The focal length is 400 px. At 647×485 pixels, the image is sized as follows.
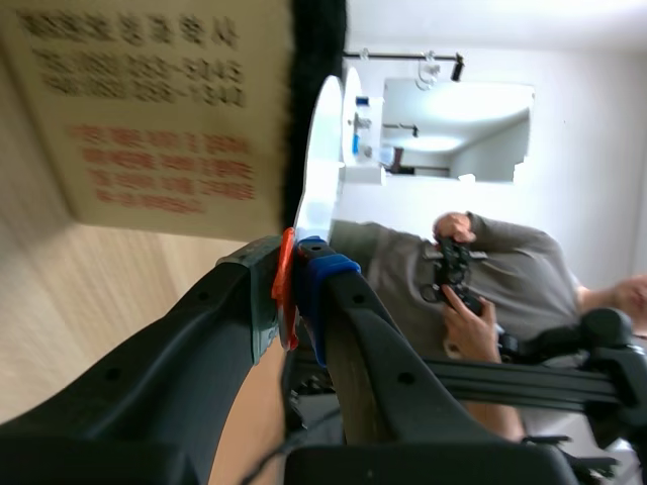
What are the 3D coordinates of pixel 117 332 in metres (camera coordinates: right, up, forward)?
(-0.115, -0.051, 0.213)

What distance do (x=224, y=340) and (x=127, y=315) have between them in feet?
0.554

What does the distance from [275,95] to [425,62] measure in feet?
5.799

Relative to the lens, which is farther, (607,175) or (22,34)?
(607,175)

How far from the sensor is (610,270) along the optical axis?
229.0cm

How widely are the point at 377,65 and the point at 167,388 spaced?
8.476 ft

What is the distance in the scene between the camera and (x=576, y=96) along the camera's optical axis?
7.317 feet

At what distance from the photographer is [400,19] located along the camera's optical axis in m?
2.053

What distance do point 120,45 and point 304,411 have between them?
81.0cm

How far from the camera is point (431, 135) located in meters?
2.478

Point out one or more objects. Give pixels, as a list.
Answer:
- white disc (320, 152)

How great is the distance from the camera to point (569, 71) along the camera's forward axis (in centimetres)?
222.2

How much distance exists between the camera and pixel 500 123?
2391 mm

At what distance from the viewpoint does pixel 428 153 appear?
249.2 centimetres

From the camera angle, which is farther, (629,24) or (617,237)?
(617,237)

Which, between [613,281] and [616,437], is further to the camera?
[613,281]

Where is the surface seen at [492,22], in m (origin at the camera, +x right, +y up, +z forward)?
(0.837, 1.115, 2.001)

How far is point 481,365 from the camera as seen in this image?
756 mm
